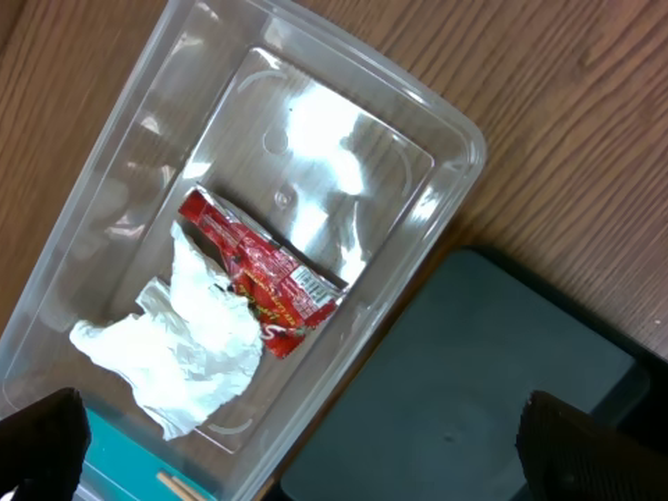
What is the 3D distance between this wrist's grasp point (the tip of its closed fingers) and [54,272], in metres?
0.236

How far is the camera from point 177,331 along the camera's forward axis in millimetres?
320

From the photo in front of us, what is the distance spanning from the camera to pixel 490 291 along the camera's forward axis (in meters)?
0.326

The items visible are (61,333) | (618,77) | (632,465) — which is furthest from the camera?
(61,333)

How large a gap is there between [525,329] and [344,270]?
133mm

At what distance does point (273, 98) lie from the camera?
12.54 inches

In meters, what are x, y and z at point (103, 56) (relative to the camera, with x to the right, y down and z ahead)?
(-0.178, -0.150, 0.333)

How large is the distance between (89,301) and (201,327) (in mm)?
98

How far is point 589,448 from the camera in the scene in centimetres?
7.5

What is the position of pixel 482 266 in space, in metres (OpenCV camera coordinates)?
(0.103, 0.011, 0.324)

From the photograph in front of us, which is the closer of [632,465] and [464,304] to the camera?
[632,465]

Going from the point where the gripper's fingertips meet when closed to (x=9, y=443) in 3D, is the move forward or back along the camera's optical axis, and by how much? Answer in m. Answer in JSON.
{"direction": "back", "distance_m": 0.027}

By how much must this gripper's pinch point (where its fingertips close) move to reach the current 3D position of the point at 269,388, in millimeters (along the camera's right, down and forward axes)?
(-44, 74, 255)

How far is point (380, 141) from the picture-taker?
0.316 meters

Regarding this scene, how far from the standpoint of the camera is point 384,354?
1.116 feet

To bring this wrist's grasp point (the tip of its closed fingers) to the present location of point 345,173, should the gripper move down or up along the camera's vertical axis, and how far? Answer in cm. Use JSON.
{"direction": "up", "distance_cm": 8.9}

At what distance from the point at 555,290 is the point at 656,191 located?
0.289 feet

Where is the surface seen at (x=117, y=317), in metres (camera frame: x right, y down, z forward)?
(-0.172, 0.054, 0.346)

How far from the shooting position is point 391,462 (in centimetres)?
35.3

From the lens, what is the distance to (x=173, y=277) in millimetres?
322

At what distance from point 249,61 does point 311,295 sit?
171 millimetres

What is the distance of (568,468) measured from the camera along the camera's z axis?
81 millimetres

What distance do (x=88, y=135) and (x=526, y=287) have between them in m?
0.349

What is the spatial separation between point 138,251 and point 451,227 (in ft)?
0.774

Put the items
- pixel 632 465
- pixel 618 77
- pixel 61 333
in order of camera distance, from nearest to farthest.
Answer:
pixel 632 465
pixel 618 77
pixel 61 333

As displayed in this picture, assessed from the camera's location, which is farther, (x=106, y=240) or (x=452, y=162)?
(x=106, y=240)

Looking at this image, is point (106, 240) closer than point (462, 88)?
No
